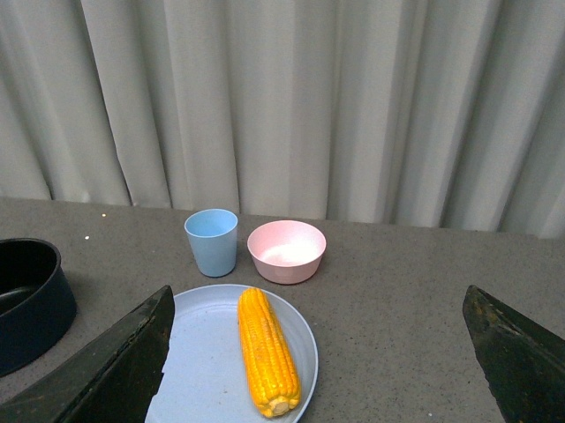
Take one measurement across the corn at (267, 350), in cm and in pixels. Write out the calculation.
Physical size ≈ 4.8 cm
Edges: (243, 358), (287, 344)
Apparent size = √((287 − 243)² + (358 − 344)²) = 46 px
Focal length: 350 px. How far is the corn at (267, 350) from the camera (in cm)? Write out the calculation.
Distance from the camera = focal length × physical size ÷ apparent size = 350 × 4.8 ÷ 46 = 36.5 cm
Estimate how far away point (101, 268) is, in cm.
55.9
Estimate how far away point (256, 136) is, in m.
0.622
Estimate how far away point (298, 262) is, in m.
0.566
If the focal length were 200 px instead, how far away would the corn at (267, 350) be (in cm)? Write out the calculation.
Distance from the camera = focal length × physical size ÷ apparent size = 200 × 4.8 ÷ 46 = 20.9 cm
